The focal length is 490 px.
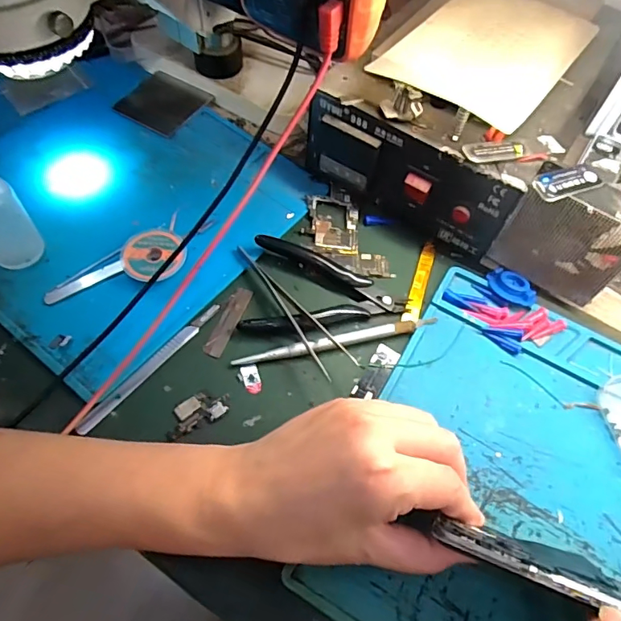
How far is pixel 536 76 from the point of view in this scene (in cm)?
33.7

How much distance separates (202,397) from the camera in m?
0.31

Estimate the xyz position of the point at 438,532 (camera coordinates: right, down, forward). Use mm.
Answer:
(58, 101, 224)

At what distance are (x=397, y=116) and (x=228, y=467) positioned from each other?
243mm

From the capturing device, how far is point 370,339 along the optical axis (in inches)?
13.35

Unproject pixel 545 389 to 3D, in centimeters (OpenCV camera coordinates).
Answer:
(15.8, 5.3, 33.2)

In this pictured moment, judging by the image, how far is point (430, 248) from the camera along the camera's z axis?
0.38 meters

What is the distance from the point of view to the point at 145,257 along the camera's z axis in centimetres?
35.0

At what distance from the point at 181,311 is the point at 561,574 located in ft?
0.86

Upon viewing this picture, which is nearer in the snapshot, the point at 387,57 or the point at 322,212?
the point at 387,57

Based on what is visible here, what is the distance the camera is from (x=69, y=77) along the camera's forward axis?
436 millimetres

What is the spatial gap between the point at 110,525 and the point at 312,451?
0.345ft

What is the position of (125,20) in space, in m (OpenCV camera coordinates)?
(-0.184, -0.288, 0.490)

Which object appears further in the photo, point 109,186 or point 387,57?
point 109,186

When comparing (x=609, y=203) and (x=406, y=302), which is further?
(x=406, y=302)

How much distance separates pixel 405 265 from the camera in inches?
14.87

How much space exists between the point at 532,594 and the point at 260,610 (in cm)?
14.7

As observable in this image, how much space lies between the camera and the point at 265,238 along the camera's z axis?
370mm

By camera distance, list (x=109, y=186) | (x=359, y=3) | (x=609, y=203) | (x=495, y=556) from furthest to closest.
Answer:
(x=109, y=186) → (x=609, y=203) → (x=359, y=3) → (x=495, y=556)

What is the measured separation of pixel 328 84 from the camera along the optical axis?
0.35 m

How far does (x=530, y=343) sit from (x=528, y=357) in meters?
0.01

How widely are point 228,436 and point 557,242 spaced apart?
0.831 ft

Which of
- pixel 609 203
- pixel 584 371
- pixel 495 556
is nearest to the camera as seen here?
pixel 495 556
